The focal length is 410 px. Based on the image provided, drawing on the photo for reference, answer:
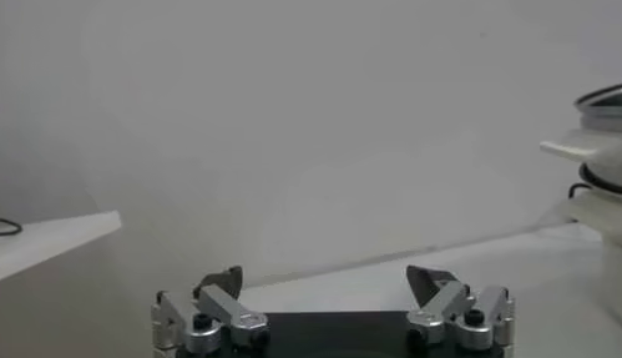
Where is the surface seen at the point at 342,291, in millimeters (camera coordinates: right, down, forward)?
(46, 166, 609)

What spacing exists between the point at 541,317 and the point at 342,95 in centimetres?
39.8

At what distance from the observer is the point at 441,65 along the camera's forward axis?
0.624 meters

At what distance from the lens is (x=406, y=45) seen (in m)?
0.622

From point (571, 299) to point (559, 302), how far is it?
0.014m

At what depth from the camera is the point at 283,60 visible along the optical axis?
63.8 cm

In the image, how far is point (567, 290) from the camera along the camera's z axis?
18.91 inches

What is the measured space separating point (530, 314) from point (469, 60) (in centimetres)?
36.9

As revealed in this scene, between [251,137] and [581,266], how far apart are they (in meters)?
0.499

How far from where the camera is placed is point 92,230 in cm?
42.9

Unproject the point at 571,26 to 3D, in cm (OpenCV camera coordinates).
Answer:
(38.3, -22.3, 60.1)

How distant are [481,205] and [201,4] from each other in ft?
1.791

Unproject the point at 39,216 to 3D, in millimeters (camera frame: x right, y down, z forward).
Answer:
(-486, 67, 718)

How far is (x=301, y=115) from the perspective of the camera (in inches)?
25.75

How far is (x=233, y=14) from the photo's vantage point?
2.063 ft

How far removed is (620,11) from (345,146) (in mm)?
441

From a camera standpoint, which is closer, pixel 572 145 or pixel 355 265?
pixel 572 145

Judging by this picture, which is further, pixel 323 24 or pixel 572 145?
pixel 323 24

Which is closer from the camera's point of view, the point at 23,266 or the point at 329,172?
the point at 23,266

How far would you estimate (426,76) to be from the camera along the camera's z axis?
629 millimetres

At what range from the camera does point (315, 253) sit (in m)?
0.700
